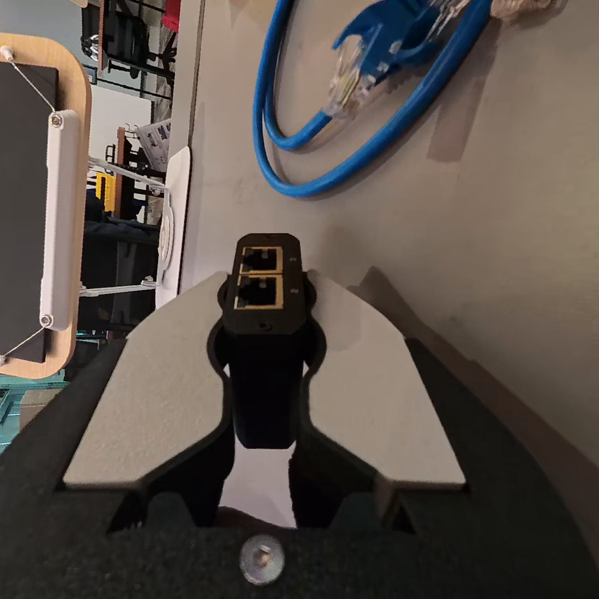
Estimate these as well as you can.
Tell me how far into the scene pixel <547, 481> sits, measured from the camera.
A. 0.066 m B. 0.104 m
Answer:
A
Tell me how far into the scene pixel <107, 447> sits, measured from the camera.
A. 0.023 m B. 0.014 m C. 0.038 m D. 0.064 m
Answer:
D
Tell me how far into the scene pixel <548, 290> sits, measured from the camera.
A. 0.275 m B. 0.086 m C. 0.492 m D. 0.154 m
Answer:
B
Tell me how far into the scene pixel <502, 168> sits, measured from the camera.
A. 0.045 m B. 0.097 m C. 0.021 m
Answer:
B
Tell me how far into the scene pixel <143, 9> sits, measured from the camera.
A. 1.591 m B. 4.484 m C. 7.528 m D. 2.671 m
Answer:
B
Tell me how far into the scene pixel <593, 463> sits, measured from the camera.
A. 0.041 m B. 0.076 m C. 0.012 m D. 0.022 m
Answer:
B
